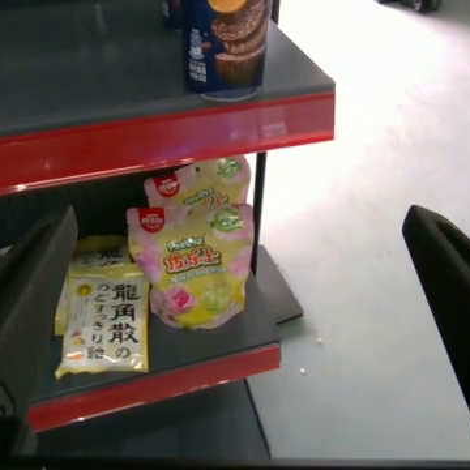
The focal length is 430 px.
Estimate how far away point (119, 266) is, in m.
0.729
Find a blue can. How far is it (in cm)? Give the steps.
Position in the image: (225, 24)
Endpoints: (184, 49), (265, 49)
Span in the image = 265 − 184 = 81 px
Physical span ≈ 6.1 cm
Distance = focal length × physical span / span in the image = 430 × 6.1 / 81 = 32.4 cm
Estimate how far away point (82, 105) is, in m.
0.334
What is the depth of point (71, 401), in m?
0.612
